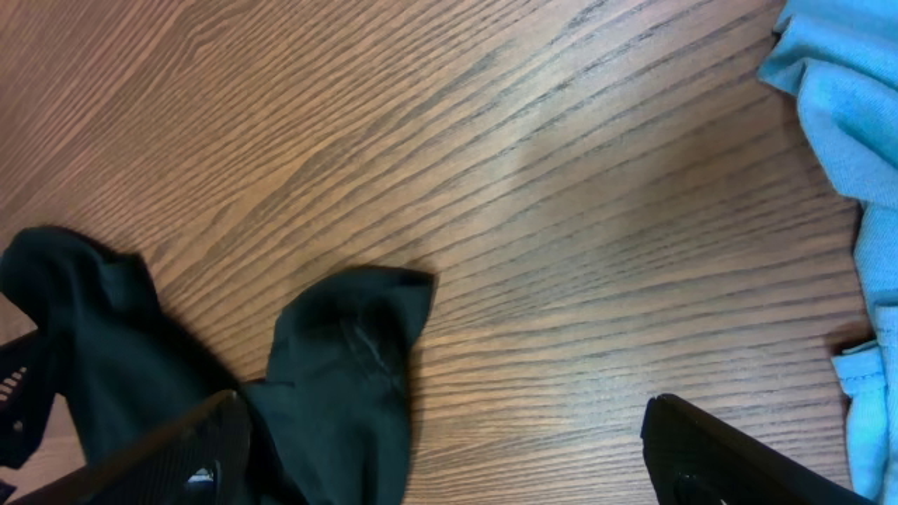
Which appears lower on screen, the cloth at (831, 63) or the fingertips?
The fingertips

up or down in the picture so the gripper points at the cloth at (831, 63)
Up

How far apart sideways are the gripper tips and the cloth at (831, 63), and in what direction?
Right 0.120 metres

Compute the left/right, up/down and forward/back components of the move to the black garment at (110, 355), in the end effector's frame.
Left 0.240 metres, then down 0.131 metres, then forward 0.188 metres

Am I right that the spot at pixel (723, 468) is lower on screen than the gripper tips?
Yes

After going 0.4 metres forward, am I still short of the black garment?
No

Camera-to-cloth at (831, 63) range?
0.140 metres

